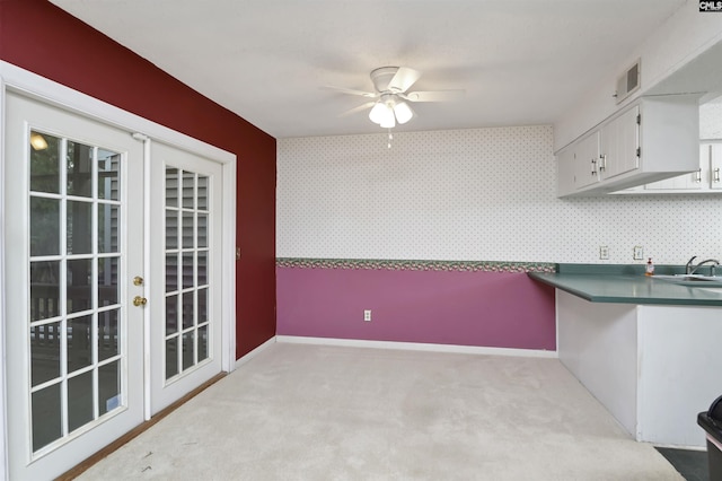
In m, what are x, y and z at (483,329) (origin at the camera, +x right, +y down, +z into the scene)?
(1.31, 0.95, 4.02)

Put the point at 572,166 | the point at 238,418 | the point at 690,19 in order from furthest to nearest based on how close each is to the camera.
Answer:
1. the point at 572,166
2. the point at 238,418
3. the point at 690,19

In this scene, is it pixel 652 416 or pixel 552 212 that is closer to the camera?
pixel 652 416

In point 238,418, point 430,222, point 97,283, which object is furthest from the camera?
point 430,222

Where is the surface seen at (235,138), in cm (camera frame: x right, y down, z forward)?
(-119, -96, 354)

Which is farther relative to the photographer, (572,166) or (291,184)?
(291,184)

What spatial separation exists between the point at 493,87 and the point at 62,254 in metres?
3.02

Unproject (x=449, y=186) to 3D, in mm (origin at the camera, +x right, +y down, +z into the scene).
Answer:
(960, -581, 4070)

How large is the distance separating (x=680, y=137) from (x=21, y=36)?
3542 mm

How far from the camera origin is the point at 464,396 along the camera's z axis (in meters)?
2.93

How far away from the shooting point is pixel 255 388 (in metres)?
3.07

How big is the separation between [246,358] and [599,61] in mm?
3807

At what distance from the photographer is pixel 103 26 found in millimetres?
2068

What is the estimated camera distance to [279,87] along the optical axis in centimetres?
290

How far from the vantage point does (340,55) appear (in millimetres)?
2373

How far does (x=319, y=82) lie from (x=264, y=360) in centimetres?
266

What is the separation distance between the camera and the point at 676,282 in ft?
10.0

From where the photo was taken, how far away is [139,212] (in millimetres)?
2461

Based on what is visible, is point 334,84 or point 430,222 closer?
point 334,84

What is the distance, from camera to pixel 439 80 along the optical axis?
9.07 ft

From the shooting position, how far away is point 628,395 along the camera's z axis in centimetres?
238

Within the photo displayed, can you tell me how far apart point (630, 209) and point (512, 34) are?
97.6 inches

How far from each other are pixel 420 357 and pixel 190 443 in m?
2.31
